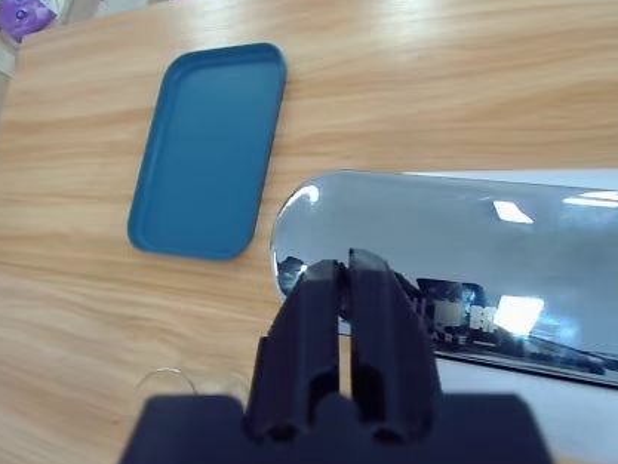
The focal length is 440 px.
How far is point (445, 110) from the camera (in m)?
0.383
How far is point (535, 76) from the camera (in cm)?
35.7
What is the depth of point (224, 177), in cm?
46.8
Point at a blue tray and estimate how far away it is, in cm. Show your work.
Location: (196, 203)
Opposite edges: (184, 256), (230, 48)
Apparent size = sqrt((230 - 184)**2 + (256 - 48)**2) = 213 px
Physical size ~ 24.0 cm
Distance = focal length * physical size / apparent size = 440 * 24.0 / 213 = 49.6 cm
